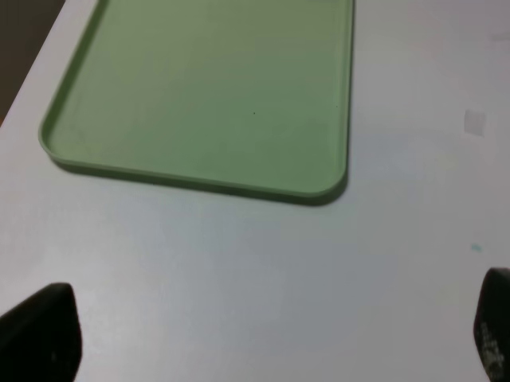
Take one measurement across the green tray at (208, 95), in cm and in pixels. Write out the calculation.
Physical size ≈ 26.9 cm
Opposite edges: (58, 90), (348, 102)
Size in pixels = √((348 - 58)² + (102 - 90)²) = 290 px
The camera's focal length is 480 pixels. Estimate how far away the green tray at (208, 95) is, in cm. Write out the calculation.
Depth = focal length × physical size / size in pixels = 480 × 26.9 / 290 = 44.5 cm
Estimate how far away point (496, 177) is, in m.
0.431
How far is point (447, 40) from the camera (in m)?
0.524
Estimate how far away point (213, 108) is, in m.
0.451
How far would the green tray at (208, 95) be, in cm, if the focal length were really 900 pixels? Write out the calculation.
Depth = focal length × physical size / size in pixels = 900 × 26.9 / 290 = 83.5 cm
